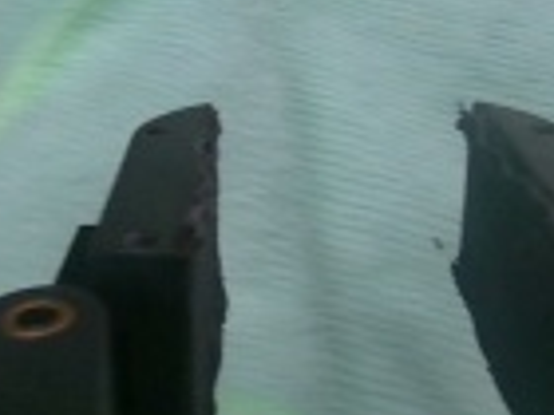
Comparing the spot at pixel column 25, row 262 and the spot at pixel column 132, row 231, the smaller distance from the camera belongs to the spot at pixel column 132, row 231.
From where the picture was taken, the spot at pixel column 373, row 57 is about 17.2 cm away.
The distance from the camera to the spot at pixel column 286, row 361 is 14.9 cm.
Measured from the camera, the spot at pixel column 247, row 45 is 17.5 cm away.
